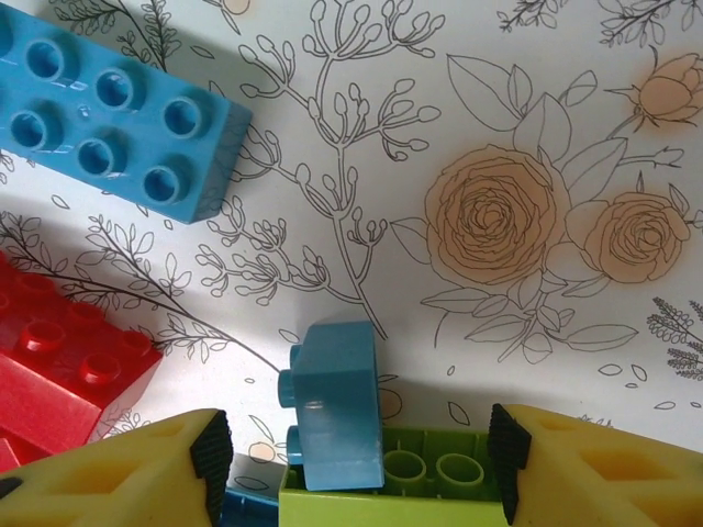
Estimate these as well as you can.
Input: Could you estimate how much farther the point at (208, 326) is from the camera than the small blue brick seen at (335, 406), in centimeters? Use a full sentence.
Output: Depth-wise, the point at (208, 326) exceeds the small blue brick seen at (335, 406) by 3.2 centimeters.
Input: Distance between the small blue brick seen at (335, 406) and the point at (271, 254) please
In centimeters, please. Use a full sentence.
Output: From the small blue brick seen at (335, 406) to the point at (271, 254) it is 4.8 centimeters.
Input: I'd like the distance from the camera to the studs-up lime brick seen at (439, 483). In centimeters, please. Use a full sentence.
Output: The studs-up lime brick seen at (439, 483) has a depth from the camera of 11.5 centimeters.
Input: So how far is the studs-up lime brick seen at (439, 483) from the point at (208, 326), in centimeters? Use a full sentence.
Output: The 3D distance between the studs-up lime brick seen at (439, 483) and the point at (208, 326) comes to 8.0 centimeters.
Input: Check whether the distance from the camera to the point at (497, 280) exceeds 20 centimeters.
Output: no
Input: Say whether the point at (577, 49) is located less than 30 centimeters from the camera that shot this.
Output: yes
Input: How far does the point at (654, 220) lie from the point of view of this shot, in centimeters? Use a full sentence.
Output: Looking through the camera, the point at (654, 220) is about 11.9 centimeters away.
